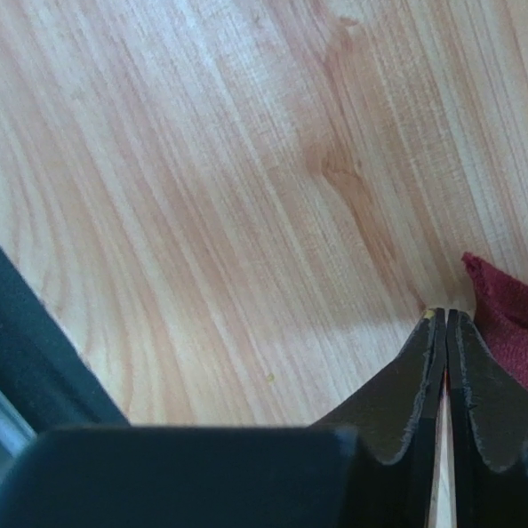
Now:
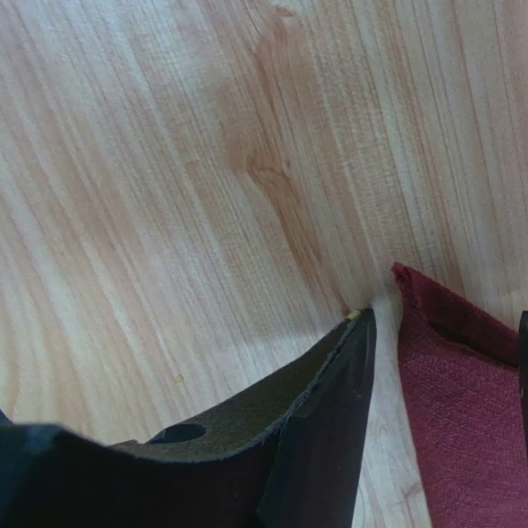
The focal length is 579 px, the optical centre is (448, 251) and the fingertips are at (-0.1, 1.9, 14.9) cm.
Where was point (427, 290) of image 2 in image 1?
[500, 282]
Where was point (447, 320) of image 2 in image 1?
[521, 313]
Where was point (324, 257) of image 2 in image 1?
[397, 253]
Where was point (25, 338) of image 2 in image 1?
[137, 340]
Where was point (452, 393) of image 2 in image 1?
out of view
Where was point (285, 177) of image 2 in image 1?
[357, 177]
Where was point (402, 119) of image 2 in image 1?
[463, 114]
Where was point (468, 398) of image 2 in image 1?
out of view
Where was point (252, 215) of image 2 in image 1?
[329, 216]
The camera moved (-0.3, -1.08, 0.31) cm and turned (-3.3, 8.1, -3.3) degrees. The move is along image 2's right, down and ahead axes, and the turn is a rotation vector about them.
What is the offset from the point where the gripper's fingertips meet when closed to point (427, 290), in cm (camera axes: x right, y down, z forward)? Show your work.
Same point in image 1: (500, 282)
Lens distortion: small
Corrected for the turn = (500, 282) rotated by (3.3, -8.1, 3.3) degrees = (417, 249)
Parallax in y = 249 − 290 = -41 px
Pixels from centre = 249 − 251 = -2 px
Depth = (focal length × move down − pixels from centre × move ahead) / parallax = (579 × (-1.08) − (-2) × 0.31) / (-41) = (-625.32 − (-0.62)) / (-41) = -624.7 / (-41) = 15.2 cm
Right of the camera = (x − centre x) × depth / focal length = (427 − 448) × 15.2 / 579 = -0.6 cm
Down from the camera = (y − centre y) × depth / focal length = (290 − 251) × 15.2 / 579 = 1.0 cm
Offset = (right, down, depth) − fingertips = (-0.6, 1.0, 15.2) − (-0.1, 1.9, 14.9) = (-0.5, -0.9, 0.3) cm
Would the fingertips close on that exact spot? maybe
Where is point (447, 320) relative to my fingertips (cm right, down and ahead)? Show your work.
Same point in image 1: (521, 313)
Lens distortion: small
Corrected for the turn = (521, 313) rotated by (3.3, -8.1, 3.3) degrees = (436, 281)
Parallax in y = 281 − 320 = -39 px
Pixels from centre = 281 − 251 = 30 px
Depth = (focal length × move down − pixels from centre × move ahead) / parallax = (579 × (-1.08) − 30 × 0.31) / (-39) = (-625.32 − 9.3) / (-39) = -634.62 / (-39) = 16.3 cm
Right of the camera = (x − centre x) × depth / focal length = (447 − 448) × 16.3 / 579 = 0.0 cm
Down from the camera = (y − centre y) × depth / focal length = (320 − 251) × 16.3 / 579 = 1.9 cm
Offset = (right, down, depth) − fingertips = (0.0, 1.9, 16.3) − (-0.1, 1.9, 14.9) = (0.1, 0.0, 1.4) cm
Would the fingertips close on that exact spot? maybe
